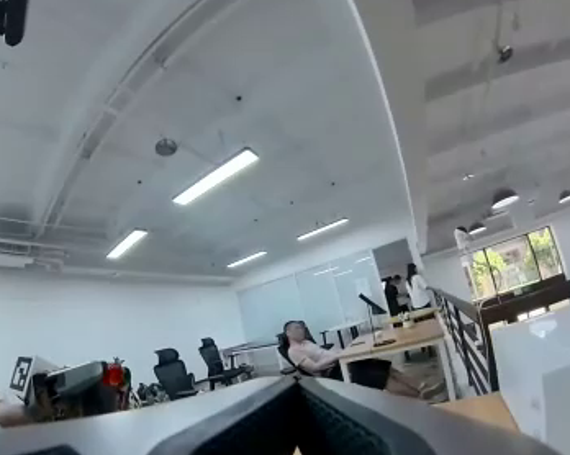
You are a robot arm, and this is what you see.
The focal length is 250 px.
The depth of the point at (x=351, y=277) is 5.58 m.
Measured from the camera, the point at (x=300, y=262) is 6.21 m away.
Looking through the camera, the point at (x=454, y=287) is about 6.13 m away.
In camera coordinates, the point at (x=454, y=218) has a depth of 6.55 m.
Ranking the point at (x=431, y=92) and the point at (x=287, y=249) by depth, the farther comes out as the point at (x=287, y=249).
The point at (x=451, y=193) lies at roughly 5.98 m from the camera.
